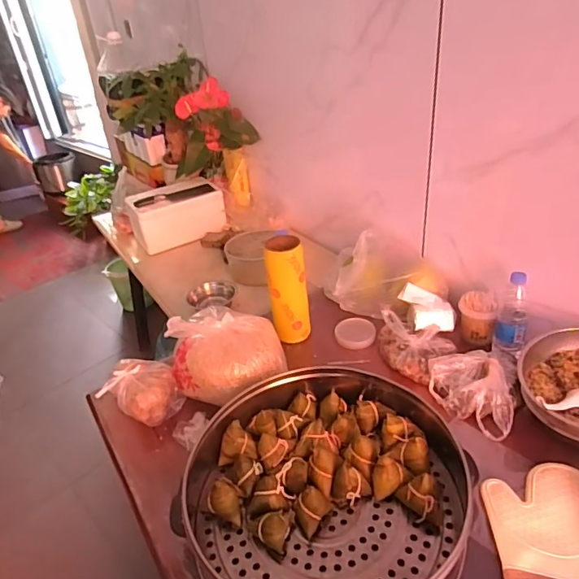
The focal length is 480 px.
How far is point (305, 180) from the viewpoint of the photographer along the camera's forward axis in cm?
167.1

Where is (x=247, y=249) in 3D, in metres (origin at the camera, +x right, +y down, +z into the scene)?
(-0.134, -0.128, 1.527)

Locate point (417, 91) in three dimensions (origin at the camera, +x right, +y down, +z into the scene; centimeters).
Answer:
(30.5, -47.1, 114.0)

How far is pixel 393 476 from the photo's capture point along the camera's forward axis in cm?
82.4

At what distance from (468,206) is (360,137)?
38.1 centimetres

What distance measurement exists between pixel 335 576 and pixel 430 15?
109.8 cm

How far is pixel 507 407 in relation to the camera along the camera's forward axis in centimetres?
91.7

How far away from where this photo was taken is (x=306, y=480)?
85.4 centimetres

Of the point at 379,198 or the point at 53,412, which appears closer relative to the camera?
the point at 379,198

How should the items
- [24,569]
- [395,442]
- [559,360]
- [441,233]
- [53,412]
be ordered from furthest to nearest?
[53,412], [24,569], [441,233], [559,360], [395,442]

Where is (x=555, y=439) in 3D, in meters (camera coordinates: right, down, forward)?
(0.515, 0.290, 0.926)

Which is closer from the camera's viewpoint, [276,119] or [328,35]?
[328,35]

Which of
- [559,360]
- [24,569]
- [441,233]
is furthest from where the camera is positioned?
[24,569]

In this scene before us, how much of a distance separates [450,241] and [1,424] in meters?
2.110

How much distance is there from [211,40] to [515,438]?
172.7 cm

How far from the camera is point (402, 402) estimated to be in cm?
94.9

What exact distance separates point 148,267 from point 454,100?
3.683 feet

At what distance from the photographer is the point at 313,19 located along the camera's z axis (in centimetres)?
132.0

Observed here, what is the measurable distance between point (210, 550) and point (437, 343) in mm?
636

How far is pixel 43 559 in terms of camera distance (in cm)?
162.2

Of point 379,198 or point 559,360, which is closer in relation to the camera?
point 559,360

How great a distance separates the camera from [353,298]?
4.215 ft

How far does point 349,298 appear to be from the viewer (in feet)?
4.232
